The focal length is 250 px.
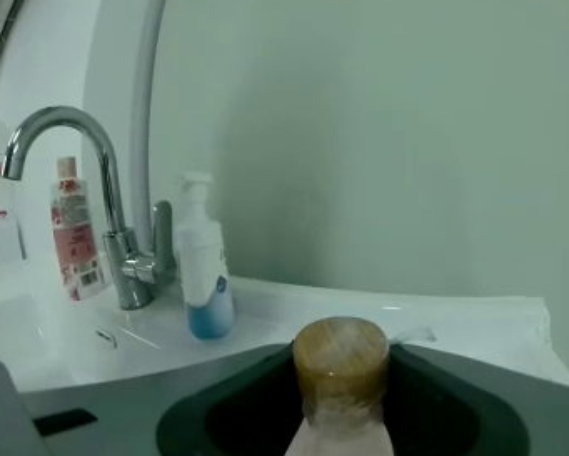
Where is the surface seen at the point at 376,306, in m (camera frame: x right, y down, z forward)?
(0.096, 0.086, 0.252)

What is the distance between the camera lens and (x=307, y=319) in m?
0.267

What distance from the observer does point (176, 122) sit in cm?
54.4

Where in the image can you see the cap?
[342, 366]

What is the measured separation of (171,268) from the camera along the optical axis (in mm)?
325

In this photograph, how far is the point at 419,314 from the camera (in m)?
0.228

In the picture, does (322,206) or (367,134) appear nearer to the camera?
(367,134)

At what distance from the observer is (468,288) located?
12.99 inches

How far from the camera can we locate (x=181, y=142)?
544mm

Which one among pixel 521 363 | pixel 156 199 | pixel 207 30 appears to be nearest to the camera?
pixel 521 363

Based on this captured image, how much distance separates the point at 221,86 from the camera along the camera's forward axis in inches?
18.68

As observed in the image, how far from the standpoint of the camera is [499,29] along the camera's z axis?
23.2 cm

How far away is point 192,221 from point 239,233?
25.5 cm

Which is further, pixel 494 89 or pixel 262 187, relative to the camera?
pixel 262 187

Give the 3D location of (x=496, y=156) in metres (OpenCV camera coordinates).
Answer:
(0.306, -0.106, 0.278)

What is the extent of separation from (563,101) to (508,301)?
0.328 metres

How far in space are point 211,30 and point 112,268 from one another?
0.500m

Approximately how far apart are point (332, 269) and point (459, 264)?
0.212 metres
